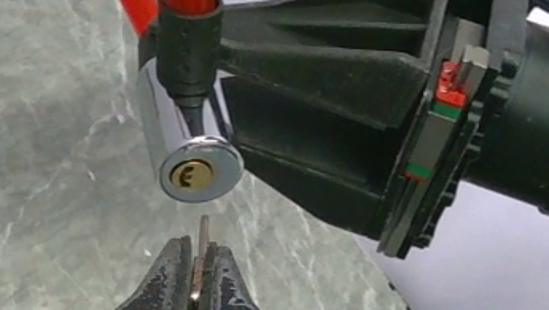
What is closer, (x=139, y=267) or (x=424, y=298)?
(x=139, y=267)

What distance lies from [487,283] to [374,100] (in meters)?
0.55

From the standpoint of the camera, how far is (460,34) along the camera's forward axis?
20.1cm

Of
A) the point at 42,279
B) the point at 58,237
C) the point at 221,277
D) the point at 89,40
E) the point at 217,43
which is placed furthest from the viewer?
the point at 89,40

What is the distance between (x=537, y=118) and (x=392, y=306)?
0.47 m

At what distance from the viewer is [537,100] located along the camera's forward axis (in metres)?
0.21

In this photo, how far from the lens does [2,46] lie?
19.23 inches

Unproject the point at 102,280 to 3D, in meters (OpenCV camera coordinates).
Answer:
(-0.108, 0.079, 0.424)

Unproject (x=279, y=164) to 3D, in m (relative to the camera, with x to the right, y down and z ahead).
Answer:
(0.001, 0.003, 0.214)

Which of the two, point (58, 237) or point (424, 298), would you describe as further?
point (424, 298)

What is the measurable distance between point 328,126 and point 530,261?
521mm

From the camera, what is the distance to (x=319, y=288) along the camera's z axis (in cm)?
58.4

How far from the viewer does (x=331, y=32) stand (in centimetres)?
21.6

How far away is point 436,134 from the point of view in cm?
19.2

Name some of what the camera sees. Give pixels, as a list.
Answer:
- thin key (202, 240)

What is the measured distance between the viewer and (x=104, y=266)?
17.02 inches

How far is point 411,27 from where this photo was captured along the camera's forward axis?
0.706ft

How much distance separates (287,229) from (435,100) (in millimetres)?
428
